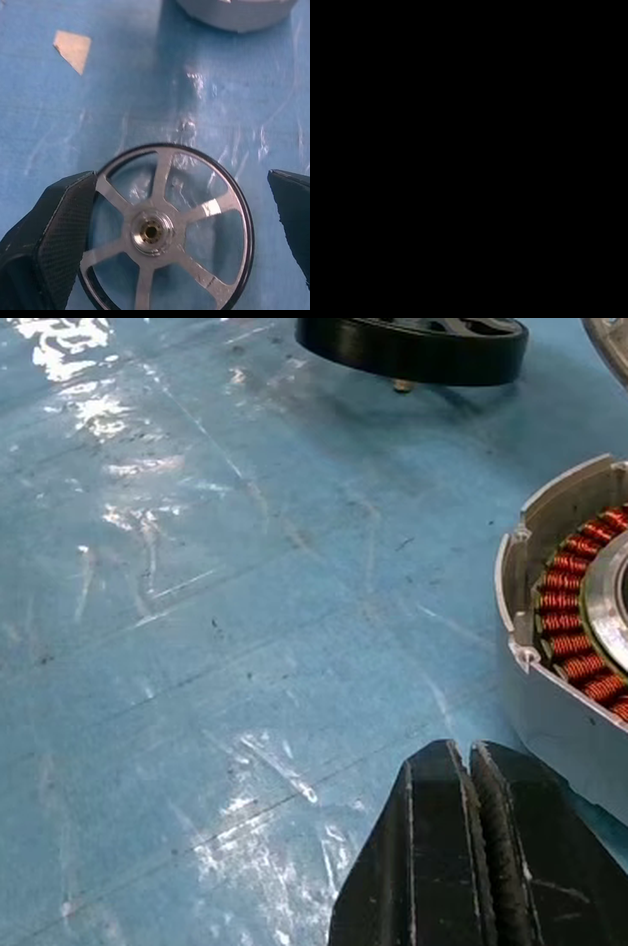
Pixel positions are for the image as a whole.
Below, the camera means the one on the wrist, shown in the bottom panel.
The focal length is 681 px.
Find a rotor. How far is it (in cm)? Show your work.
Pixel: (408, 330)
Edges: (297, 340), (527, 340)
Size in pixels = 527 − 297 = 230 px
Real size ≈ 7.8 cm
Distance = focal length × real size / size in pixels = 681 × 7.8 / 230 = 23.1 cm
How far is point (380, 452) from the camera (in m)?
0.231
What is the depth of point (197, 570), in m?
0.198
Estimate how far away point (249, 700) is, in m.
0.162
